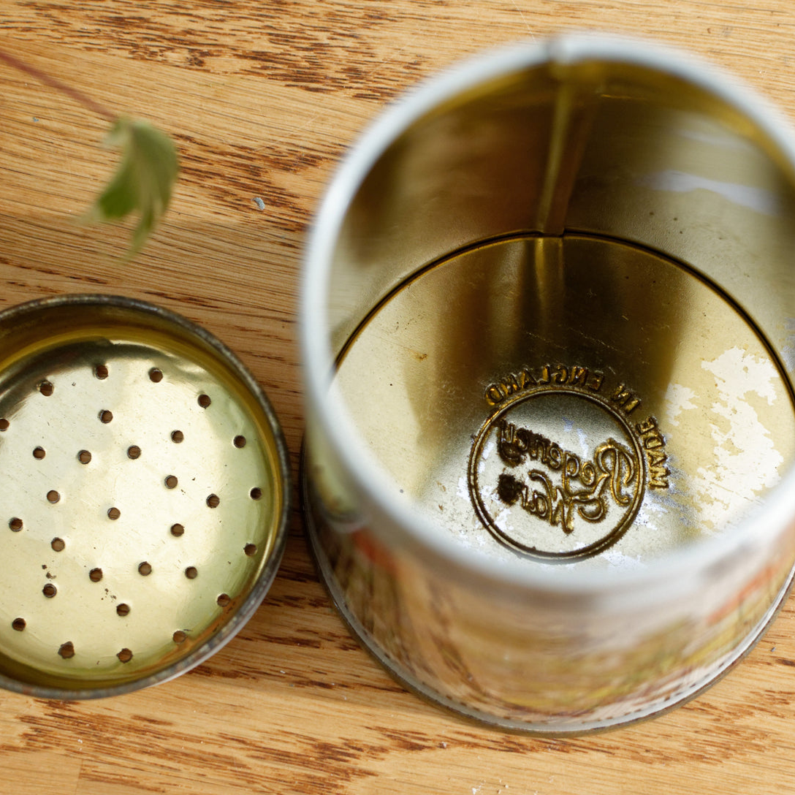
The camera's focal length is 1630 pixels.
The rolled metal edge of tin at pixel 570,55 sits 20.6 cm from the camera.
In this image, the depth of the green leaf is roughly 21.9 cm.
